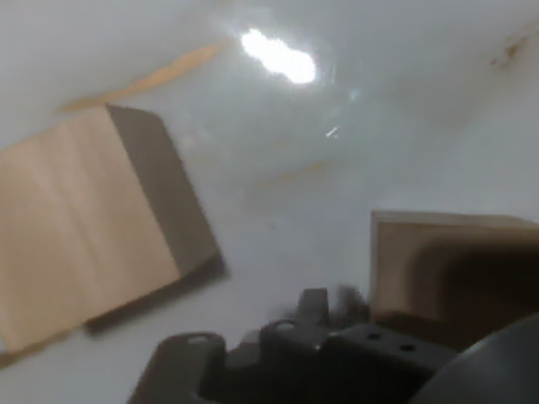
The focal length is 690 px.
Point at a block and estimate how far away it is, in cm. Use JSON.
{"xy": [79, 220], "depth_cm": 21.7}
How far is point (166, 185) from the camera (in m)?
0.245
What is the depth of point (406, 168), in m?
0.277
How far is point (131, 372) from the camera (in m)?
0.272
